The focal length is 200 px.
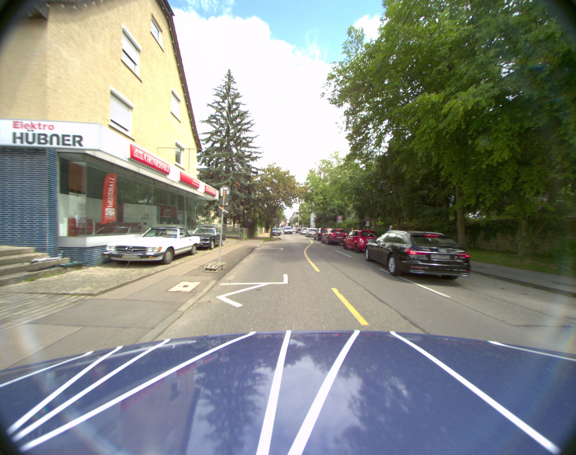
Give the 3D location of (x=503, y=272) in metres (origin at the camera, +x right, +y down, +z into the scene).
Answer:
(8.11, 1.60, 7.65)

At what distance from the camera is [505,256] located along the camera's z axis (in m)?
11.3

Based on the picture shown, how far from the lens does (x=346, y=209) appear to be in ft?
129

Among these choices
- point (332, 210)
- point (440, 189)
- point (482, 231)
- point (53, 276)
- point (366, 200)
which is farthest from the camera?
point (332, 210)

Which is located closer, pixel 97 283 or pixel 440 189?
pixel 97 283

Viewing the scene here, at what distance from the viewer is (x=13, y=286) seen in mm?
4413

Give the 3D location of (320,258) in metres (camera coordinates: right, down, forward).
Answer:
(1.65, 1.52, 10.57)

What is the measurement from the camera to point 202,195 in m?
15.0

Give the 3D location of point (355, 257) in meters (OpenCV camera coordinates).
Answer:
(3.69, 1.53, 11.32)

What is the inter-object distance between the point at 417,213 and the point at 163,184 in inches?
679

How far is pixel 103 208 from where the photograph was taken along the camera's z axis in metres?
7.71

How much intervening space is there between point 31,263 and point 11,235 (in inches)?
47.1

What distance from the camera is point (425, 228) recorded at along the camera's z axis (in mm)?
15411

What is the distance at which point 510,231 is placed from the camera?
12176mm

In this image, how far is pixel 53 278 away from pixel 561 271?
15853 millimetres

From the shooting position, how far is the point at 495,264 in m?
8.73

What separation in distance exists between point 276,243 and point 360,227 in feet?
55.7

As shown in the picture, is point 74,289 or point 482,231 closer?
point 74,289

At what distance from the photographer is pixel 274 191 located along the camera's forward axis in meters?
22.2

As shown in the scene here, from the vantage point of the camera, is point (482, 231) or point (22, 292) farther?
point (482, 231)

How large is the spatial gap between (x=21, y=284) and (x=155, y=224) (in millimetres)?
5541

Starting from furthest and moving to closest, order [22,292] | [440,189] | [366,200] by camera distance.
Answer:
[366,200] → [440,189] → [22,292]

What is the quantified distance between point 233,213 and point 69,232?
16057mm
